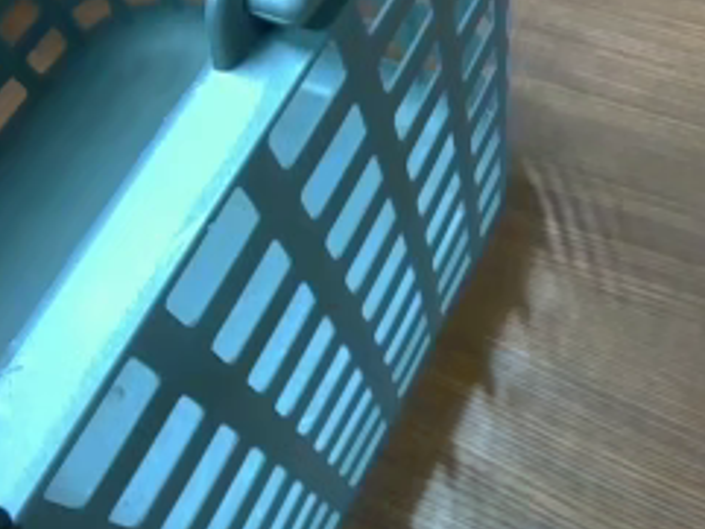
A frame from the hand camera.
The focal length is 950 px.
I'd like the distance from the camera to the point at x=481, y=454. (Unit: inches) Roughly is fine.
I'd estimate 15in.
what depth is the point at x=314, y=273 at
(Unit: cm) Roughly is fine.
23cm or so.
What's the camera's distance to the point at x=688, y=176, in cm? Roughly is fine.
It's about 42cm away.
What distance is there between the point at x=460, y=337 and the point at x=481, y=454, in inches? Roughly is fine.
That's roughly 2in.
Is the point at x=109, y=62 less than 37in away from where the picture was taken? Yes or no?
Yes
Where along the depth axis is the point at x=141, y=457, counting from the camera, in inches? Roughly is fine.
7in or so.
